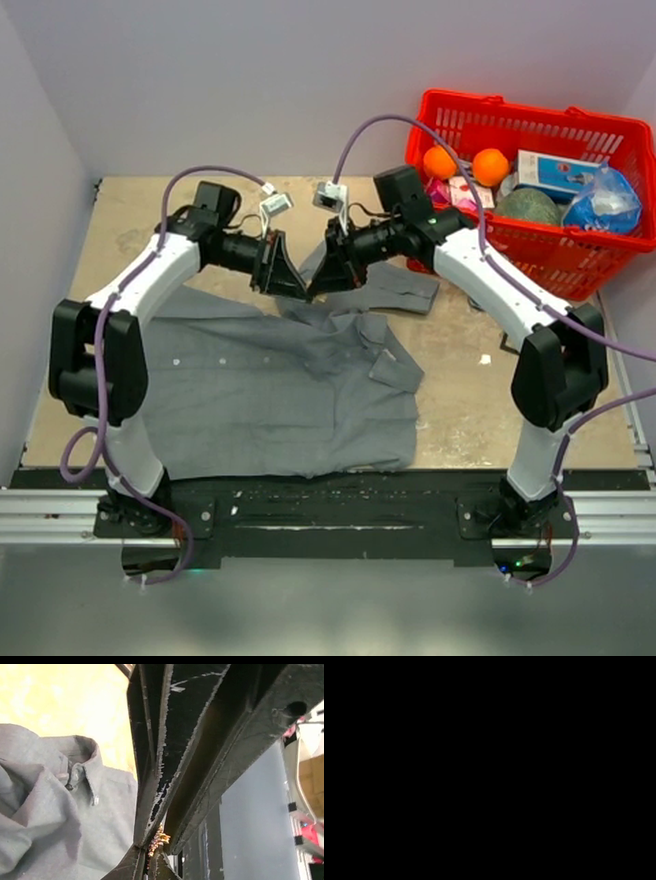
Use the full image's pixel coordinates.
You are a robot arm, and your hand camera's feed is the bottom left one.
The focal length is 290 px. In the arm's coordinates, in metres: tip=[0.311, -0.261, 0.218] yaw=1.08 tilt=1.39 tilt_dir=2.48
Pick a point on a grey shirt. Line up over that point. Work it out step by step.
Grey shirt: at (21, 829)
Going straight down, the gripper lands at: (62, 878)
Gap right in the picture: about -0.035 m
Gap up in the picture: about 0.031 m
Picture right, in the arm's axes = (cos(yaw), sin(yaw)) = (cos(1.08), sin(1.08)) = (0.471, 0.882)
Picture up, in the arm's axes = (-sin(yaw), cos(yaw)) = (-0.882, 0.471)
Move = gap right * picture right + gap up * picture up = -0.035 * (0.471, 0.882) + 0.031 * (-0.882, 0.471) = (-0.044, -0.016) m
Target = tip + move = (0.311, -0.261) + (-0.044, -0.016) = (0.267, -0.277) m
Length of the move = sqrt((-0.044)^2 + (-0.016)^2) = 0.047 m
Lined up before moving (within 0.02 m)? 0.047 >= 0.02, so no
